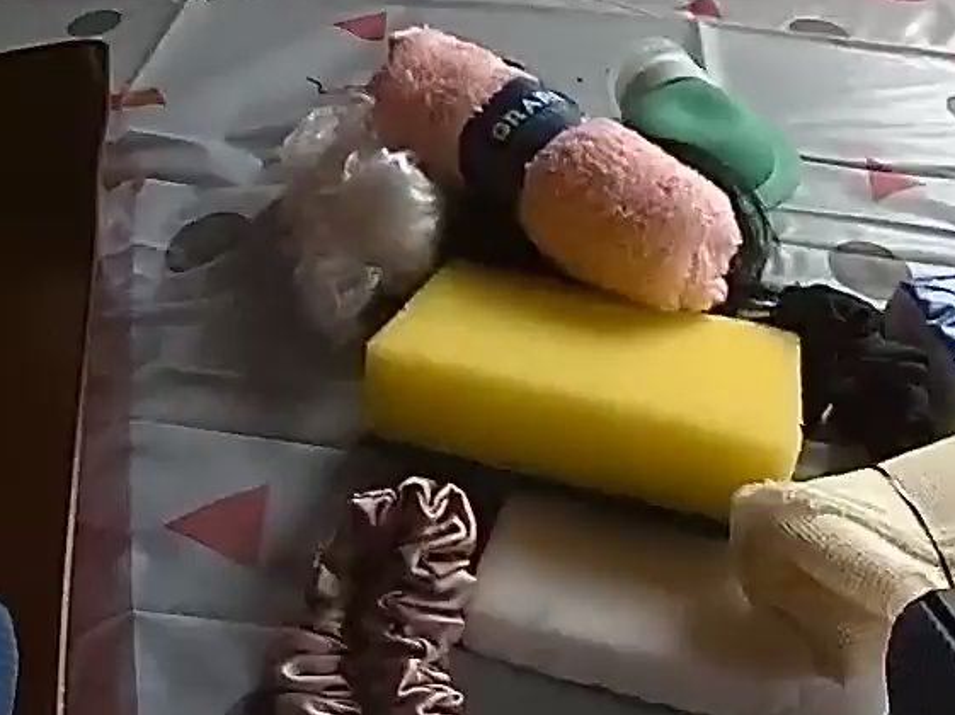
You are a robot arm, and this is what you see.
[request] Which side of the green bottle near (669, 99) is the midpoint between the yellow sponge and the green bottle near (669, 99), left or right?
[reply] left
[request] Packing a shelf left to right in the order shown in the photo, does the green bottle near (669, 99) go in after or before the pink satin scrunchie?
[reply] after
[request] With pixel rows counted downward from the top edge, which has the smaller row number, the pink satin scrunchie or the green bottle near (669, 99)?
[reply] the green bottle
